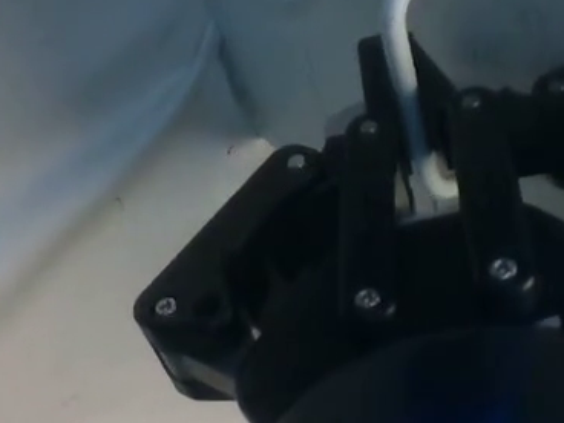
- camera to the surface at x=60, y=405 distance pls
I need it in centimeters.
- Approximately 57 cm.
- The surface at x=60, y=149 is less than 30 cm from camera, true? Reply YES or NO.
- NO
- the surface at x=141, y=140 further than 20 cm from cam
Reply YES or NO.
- YES
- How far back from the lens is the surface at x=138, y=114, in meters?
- Around 0.52 m.
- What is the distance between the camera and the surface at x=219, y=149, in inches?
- Around 22 in.
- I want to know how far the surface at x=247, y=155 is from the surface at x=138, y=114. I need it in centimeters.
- I get 8 cm.
